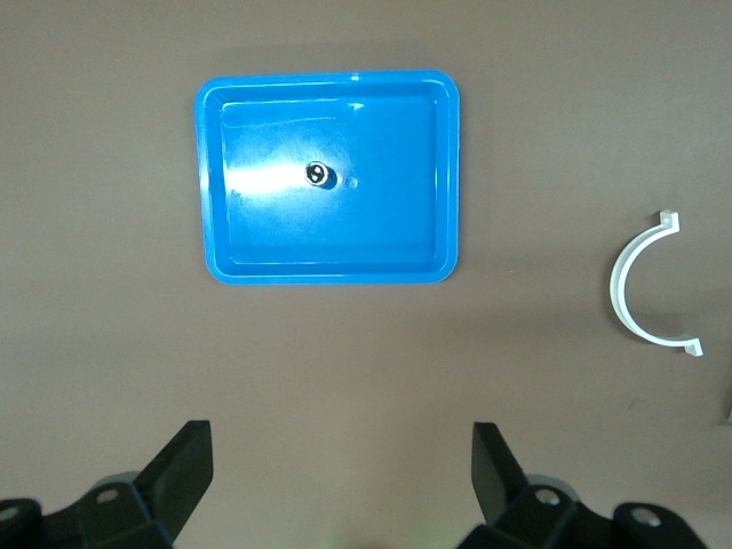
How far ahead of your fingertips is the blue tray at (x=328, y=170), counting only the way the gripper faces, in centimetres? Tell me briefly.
The blue tray is 41.1cm ahead.
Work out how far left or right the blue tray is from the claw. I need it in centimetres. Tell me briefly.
Looks like 4.2cm to the left.
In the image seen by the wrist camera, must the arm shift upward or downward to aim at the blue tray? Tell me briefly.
Needs to go up.
